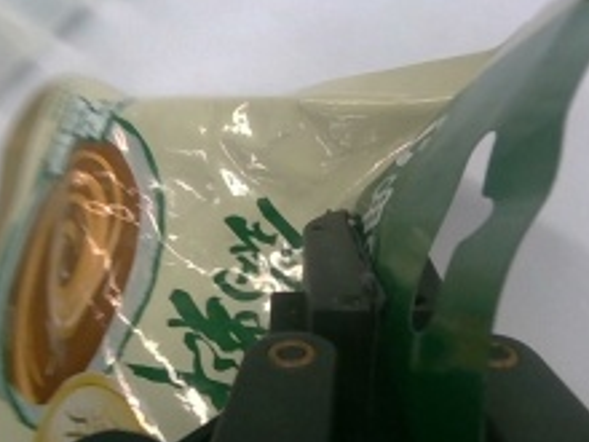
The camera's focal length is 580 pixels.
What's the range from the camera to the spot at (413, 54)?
~17.4cm
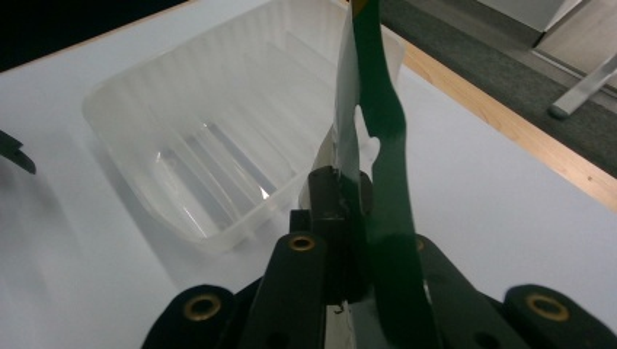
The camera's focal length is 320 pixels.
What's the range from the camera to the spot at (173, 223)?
~27.4cm
